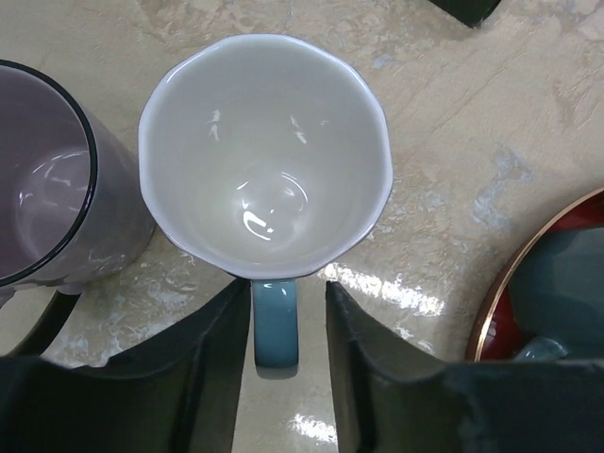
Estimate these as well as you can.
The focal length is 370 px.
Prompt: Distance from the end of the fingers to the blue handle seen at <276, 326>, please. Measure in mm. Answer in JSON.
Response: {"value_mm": 29}

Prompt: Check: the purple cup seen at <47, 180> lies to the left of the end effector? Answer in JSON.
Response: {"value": true}

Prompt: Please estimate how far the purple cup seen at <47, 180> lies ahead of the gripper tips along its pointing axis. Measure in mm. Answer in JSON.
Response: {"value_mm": 88}

